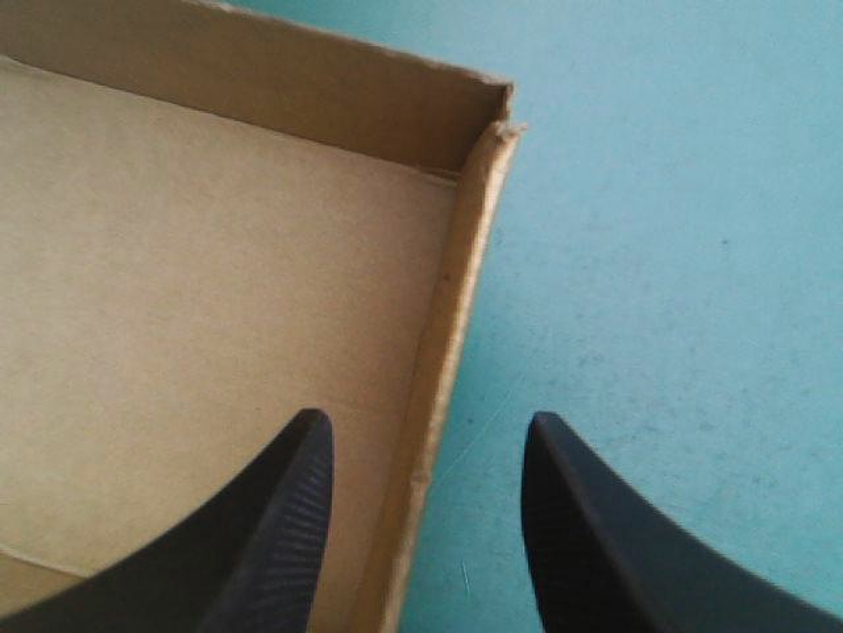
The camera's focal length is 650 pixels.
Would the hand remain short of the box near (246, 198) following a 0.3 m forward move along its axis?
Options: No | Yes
No
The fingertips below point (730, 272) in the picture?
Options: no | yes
yes
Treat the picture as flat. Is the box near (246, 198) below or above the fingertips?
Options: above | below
above
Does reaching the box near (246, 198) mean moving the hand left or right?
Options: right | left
left
